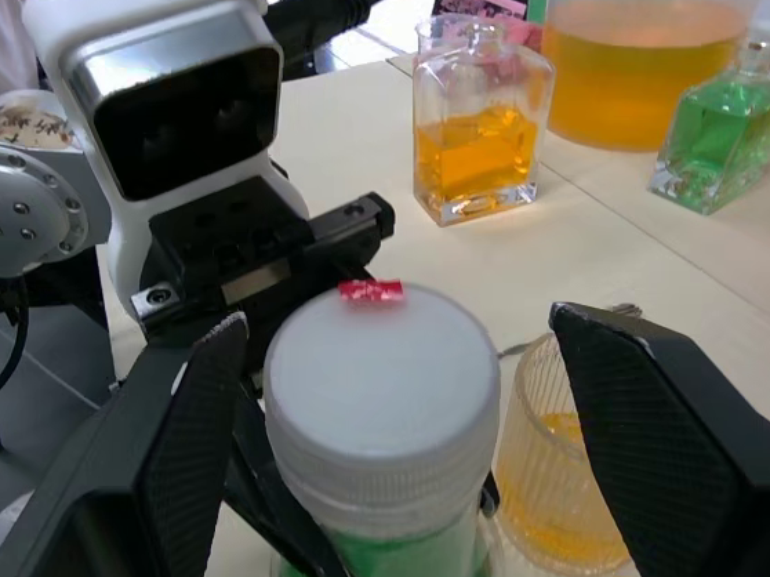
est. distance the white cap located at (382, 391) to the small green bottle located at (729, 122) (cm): 43
